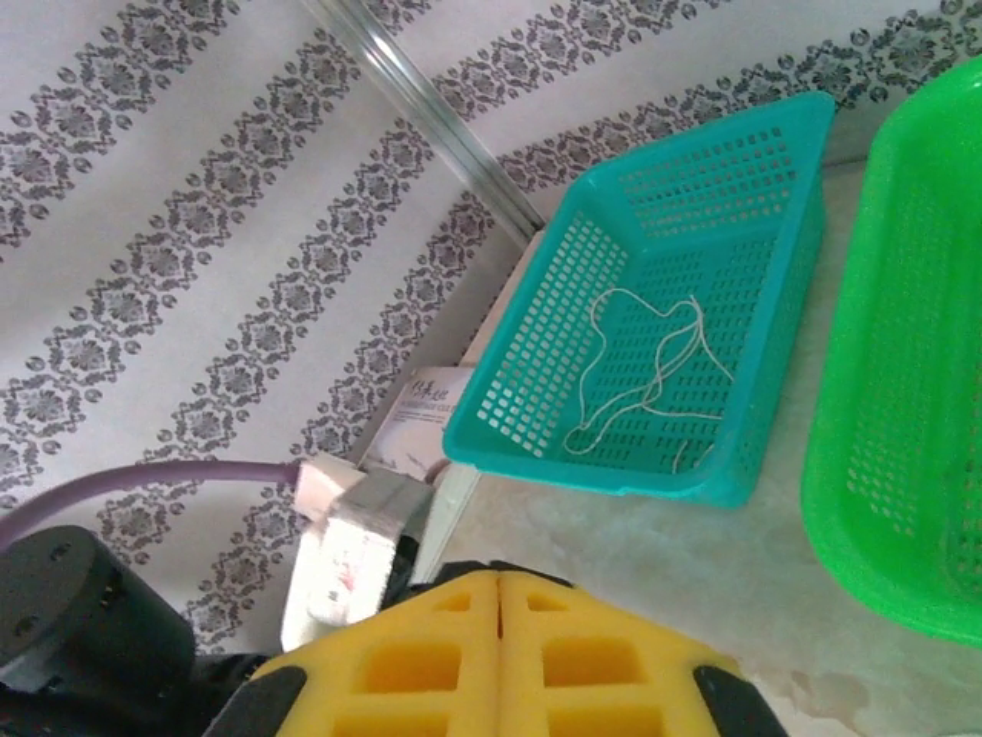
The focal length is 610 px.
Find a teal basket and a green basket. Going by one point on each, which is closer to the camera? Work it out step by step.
Teal basket: pixel (708, 214), depth ≈ 58.3 cm
Green basket: pixel (892, 487), depth ≈ 32.6 cm
Depths: 32.6 < 58.3
Answer: green basket
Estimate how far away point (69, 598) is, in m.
0.173
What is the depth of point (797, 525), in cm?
39.0
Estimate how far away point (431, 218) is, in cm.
82.3
